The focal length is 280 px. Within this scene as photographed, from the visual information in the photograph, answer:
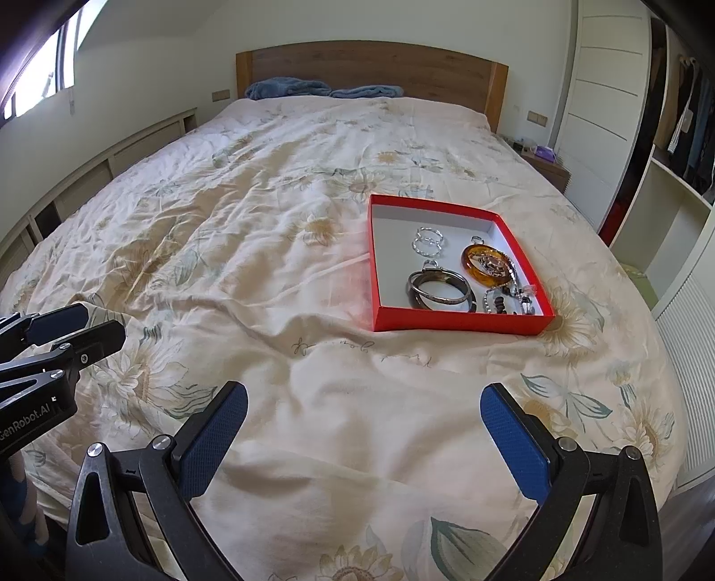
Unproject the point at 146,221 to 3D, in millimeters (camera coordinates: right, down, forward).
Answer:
(-416, -159, 386)

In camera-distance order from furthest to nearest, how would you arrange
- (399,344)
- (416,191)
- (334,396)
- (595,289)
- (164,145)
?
1. (164,145)
2. (416,191)
3. (595,289)
4. (399,344)
5. (334,396)

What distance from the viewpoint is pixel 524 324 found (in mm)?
261

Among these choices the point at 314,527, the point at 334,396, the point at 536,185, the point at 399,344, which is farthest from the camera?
the point at 536,185

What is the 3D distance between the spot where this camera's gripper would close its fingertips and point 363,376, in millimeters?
100

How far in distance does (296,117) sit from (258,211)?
0.877m

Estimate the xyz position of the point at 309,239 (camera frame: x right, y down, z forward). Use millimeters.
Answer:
(-76, -89, 367)

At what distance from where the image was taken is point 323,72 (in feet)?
4.355

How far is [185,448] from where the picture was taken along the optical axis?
2.33 inches

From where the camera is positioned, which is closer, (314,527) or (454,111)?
(314,527)

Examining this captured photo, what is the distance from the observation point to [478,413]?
191mm

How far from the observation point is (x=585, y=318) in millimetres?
281

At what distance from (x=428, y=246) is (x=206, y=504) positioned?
0.381 metres

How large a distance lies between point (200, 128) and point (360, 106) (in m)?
0.873

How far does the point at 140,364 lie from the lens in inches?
8.16

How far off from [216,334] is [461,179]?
1.826ft

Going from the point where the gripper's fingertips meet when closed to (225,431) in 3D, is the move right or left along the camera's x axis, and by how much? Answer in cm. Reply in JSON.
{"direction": "left", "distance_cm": 5.1}

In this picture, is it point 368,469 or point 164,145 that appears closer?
point 368,469

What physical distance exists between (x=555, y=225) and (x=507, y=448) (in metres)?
0.517

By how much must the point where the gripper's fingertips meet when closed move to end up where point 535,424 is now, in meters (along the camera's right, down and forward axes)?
(0.055, 0.003, -0.058)

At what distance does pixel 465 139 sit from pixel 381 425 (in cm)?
112.8

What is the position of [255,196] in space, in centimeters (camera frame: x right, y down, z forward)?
(-19.9, -19.7, 44.9)

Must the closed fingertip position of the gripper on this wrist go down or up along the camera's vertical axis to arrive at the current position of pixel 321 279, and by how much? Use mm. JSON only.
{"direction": "up", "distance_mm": 66}

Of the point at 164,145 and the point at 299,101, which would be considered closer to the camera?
the point at 299,101

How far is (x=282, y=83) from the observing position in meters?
1.159

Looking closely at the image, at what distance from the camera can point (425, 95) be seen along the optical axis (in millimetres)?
1408

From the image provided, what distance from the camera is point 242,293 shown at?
29.2 cm
